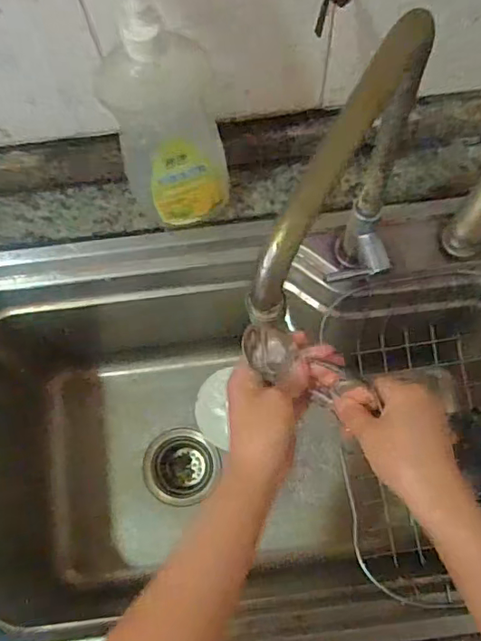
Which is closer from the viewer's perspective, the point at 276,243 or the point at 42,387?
the point at 276,243

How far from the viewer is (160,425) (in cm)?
76.6

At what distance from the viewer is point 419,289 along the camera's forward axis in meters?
0.61

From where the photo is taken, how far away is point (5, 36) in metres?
0.50

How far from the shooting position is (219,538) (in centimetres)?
34.9

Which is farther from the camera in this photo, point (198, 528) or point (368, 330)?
point (368, 330)

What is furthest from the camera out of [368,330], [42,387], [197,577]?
[42,387]

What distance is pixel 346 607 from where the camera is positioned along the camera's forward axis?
469mm

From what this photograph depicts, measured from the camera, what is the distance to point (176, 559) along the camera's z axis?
0.34 metres

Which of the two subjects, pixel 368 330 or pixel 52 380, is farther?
pixel 52 380

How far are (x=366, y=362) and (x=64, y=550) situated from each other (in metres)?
0.48

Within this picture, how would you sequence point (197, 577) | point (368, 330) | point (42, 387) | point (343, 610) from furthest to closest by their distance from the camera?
point (42, 387), point (368, 330), point (343, 610), point (197, 577)

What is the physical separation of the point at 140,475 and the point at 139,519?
0.06m

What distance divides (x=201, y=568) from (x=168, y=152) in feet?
1.19

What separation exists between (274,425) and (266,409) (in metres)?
0.01

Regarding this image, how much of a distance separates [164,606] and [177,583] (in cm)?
1.6

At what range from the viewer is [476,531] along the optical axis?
0.31m

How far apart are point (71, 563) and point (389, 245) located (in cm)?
58.4

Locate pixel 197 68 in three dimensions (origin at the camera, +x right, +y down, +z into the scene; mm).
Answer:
(-33, -194, 476)

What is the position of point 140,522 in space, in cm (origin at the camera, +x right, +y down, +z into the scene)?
(-14.1, 28.9, 71.3)

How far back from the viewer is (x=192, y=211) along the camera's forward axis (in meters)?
0.59

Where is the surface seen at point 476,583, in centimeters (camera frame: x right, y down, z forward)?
(15.4, 17.1, 31.1)

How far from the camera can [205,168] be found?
1.797ft
